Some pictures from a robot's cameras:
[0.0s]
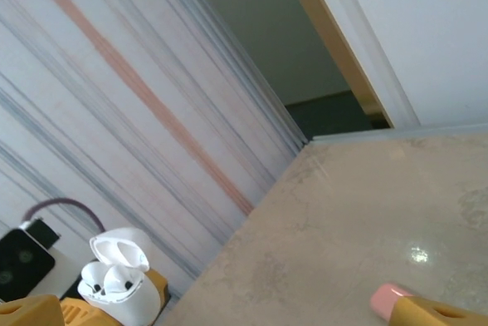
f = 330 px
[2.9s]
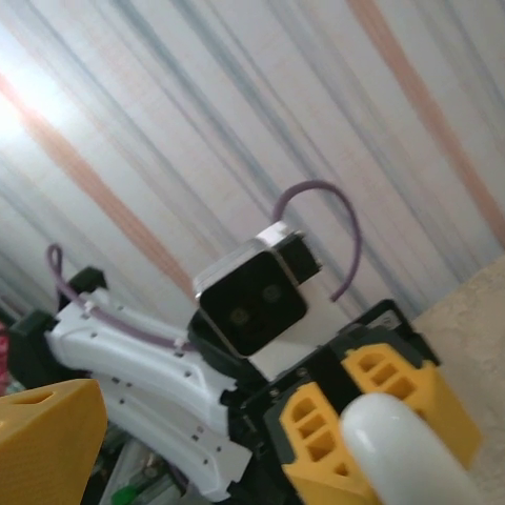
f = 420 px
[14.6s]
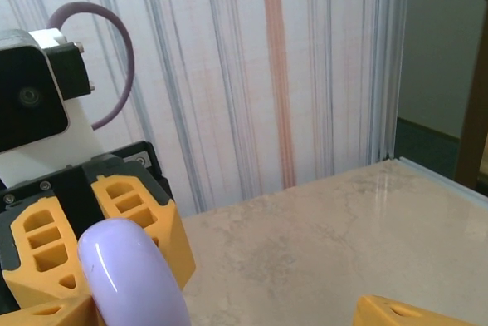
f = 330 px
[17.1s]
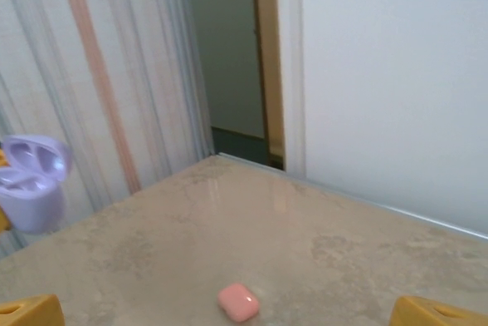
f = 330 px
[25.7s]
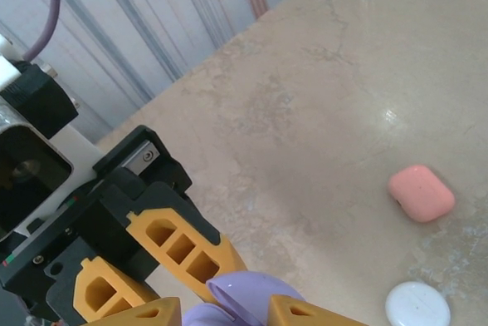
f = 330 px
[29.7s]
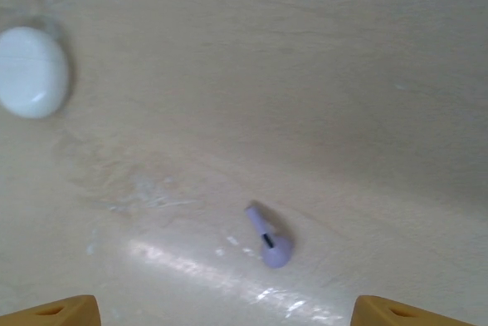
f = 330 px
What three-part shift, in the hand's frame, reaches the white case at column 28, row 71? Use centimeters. left 10.9, up 5.1 and forward 12.0
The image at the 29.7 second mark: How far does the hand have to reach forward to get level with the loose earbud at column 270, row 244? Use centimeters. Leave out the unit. 5.8
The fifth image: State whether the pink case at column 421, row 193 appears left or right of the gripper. right
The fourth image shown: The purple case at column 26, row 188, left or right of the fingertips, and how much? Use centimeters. left 10.2
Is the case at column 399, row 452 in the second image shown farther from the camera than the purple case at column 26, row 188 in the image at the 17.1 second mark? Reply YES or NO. NO
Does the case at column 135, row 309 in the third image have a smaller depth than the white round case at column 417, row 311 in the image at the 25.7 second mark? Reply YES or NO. YES
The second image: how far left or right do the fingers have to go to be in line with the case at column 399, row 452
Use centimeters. right 2.4
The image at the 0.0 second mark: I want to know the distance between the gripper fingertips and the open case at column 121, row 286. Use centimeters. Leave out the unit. 8.4
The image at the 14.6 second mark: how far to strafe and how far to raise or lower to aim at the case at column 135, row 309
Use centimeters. left 2.2 and up 1.0
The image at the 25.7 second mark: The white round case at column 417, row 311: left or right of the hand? right
